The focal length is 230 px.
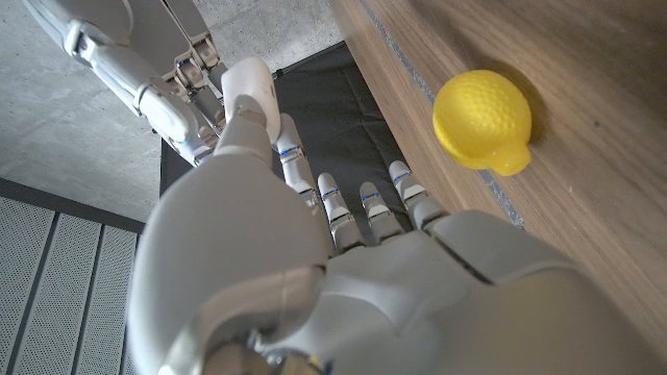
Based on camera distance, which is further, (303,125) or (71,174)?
(71,174)

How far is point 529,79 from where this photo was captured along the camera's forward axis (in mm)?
154

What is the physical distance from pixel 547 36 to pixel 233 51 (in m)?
0.916

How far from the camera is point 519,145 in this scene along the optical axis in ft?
0.488

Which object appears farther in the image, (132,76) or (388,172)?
(388,172)

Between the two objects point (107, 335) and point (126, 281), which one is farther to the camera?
point (126, 281)

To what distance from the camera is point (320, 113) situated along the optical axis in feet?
2.408

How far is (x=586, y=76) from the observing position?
0.121 m

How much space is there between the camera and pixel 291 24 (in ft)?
2.657

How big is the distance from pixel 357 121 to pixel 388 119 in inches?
4.15

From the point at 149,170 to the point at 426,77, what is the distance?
1.308 metres

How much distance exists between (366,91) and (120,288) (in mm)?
1479

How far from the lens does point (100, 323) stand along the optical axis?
1.076 metres

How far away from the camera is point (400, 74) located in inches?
15.30

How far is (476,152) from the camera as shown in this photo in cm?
16.3

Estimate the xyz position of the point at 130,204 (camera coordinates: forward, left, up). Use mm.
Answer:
(1287, 1096, -56)

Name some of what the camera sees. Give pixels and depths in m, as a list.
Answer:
- lemon (482,120): 0.154 m

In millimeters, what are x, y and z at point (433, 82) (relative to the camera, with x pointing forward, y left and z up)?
(289, -131, 127)
